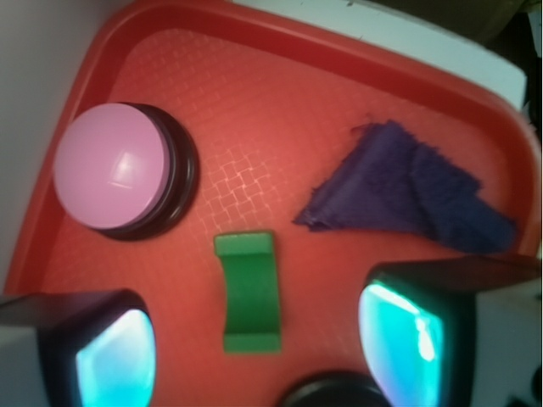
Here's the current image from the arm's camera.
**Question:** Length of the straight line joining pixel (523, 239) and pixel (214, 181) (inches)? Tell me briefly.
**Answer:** ~7.2 in

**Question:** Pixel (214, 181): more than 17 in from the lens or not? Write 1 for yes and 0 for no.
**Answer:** 0

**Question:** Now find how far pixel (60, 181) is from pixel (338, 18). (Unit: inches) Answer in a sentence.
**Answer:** The distance is about 7.9 in.

